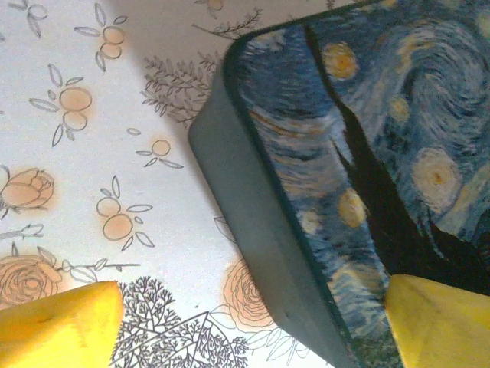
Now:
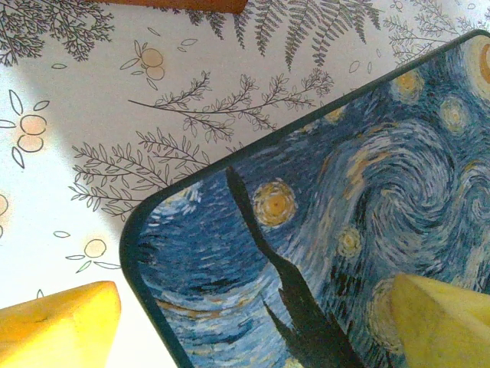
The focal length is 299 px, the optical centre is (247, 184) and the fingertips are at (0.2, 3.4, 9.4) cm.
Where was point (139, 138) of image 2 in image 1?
[200, 58]
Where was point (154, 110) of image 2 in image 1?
[213, 35]
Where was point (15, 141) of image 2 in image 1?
[99, 47]
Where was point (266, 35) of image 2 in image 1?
out of view
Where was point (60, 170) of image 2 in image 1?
[133, 77]
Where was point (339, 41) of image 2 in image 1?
out of view
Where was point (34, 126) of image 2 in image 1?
[114, 36]
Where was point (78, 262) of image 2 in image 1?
[147, 157]
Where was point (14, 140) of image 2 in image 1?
[97, 46]
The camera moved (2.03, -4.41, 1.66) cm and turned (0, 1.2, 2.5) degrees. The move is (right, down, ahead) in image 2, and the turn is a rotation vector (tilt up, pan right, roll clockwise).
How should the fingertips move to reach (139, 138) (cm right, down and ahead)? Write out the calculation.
In image 1: (200, 58)
Lens distortion: small
Without the rotation = (200, 58) rotated by (0, -1.2, -2.5) degrees = (188, 60)
Shift in y = 60 − 138 = -78 px
Pixels from centre = 60 − 184 = -124 px
Depth = (focal length × move down − pixels from centre × move ahead) / shift = (299 × (-4.41) − (-124) × 1.66) / (-78) = (-1318.59 − (-205.84)) / (-78) = -1112.75 / (-78) = 14.3 cm
Right of the camera = (x − centre x) × depth / focal length = (139 − 247) × 14.3 / 299 = -5.2 cm
Down from the camera = (y − centre y) × depth / focal length = (138 − 184) × 14.3 / 299 = -2.2 cm
From the fingertips = (right, down, depth) − fingertips = (-5.2, -2.2, 14.3) − (0.2, 3.4, 9.4) = (-5.4, -5.6, 4.9) cm
Between the fingers? no
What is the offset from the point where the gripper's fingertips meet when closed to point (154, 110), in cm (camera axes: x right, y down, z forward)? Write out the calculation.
In image 1: (213, 35)
Lens distortion: small
Without the rotation = (213, 35) rotated by (0, -1.2, -2.5) degrees = (200, 36)
Shift in y = 36 − 110 = -74 px
Pixels from centre = 36 − 184 = -148 px
Depth = (focal length × move down − pixels from centre × move ahead) / shift = (299 × (-4.41) − (-148) × 1.66) / (-74) = (-1318.59 − (-245.68)) / (-74) = -1072.91 / (-74) = 14.5 cm
Right of the camera = (x − centre x) × depth / focal length = (154 − 247) × 14.5 / 299 = -4.5 cm
Down from the camera = (y − centre y) × depth / focal length = (110 − 184) × 14.5 / 299 = -3.6 cm
From the fingertips = (right, down, depth) − fingertips = (-4.5, -3.6, 14.5) − (0.2, 3.4, 9.4) = (-4.7, -7.0, 5.1) cm
Between the fingers? no
